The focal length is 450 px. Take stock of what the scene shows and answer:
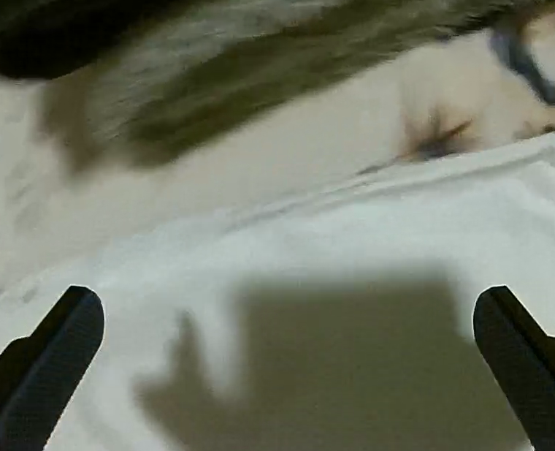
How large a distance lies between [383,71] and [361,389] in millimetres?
154

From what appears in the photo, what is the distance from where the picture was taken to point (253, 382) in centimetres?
22.2

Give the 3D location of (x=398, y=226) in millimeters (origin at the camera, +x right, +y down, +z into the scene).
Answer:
(53, 1, 192)

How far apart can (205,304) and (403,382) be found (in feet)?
0.36

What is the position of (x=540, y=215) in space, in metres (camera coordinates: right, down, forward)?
(0.109, -0.001, 0.163)

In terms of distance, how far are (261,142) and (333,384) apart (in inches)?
5.15

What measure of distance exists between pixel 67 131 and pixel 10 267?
0.14 metres

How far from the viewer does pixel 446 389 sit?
0.18 m

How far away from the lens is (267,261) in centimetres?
22.2

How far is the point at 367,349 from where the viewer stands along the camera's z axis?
0.642 feet

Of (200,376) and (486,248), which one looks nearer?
(486,248)

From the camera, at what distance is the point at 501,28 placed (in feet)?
0.60

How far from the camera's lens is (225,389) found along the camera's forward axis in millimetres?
230

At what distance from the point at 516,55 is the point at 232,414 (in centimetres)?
23.3

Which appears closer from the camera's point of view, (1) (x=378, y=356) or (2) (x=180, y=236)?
(1) (x=378, y=356)

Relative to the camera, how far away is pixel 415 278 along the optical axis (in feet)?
0.61

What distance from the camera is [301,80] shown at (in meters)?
0.21

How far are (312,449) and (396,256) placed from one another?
10.7 centimetres

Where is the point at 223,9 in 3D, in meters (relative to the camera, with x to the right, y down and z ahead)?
(-0.021, -0.083, 0.159)

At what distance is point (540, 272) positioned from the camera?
0.16 metres

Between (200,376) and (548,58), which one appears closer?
(548,58)
